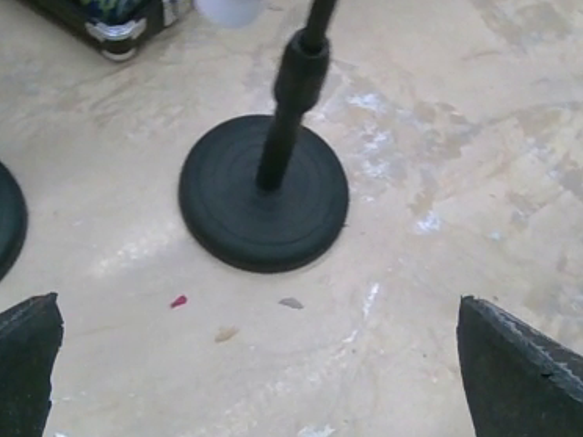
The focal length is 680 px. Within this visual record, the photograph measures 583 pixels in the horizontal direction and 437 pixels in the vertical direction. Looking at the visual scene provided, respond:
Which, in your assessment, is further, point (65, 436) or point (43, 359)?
point (65, 436)

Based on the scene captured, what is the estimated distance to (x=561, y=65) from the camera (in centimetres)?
53.9

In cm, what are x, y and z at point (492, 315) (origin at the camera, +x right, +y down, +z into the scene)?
(3.8, 1.8, 12.7)

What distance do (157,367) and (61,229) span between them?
10.3cm

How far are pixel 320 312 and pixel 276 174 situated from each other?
88mm

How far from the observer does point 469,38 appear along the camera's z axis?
535mm

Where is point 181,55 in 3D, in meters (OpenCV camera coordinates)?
(-0.079, -0.117, 0.480)

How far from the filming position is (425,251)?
0.44 m

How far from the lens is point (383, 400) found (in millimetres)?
394

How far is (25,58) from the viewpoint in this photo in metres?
0.46

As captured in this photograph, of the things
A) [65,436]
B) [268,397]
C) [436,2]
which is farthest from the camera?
[436,2]

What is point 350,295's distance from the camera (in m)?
0.42

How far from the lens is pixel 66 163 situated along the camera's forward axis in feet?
1.40

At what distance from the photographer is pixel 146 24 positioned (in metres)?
0.45

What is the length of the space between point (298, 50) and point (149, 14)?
0.18 meters

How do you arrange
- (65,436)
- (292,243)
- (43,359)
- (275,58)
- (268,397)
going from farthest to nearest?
1. (275,58)
2. (292,243)
3. (268,397)
4. (65,436)
5. (43,359)

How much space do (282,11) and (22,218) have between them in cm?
24.9

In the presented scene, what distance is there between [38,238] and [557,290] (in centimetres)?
33.2

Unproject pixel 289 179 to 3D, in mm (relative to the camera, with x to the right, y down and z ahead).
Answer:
(-1, -25, 431)

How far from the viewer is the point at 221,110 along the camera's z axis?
0.47 metres

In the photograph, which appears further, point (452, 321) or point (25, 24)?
point (25, 24)

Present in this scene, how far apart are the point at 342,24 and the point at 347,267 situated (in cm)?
20.2

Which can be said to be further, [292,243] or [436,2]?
[436,2]
